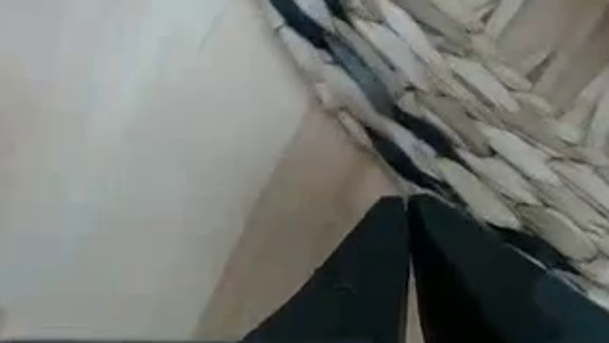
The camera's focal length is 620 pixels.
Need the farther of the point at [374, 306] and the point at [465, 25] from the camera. The point at [465, 25]
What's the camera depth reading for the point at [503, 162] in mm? 118 millimetres
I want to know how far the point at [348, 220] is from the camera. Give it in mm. 114 millimetres
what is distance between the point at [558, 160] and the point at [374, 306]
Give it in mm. 69 millimetres
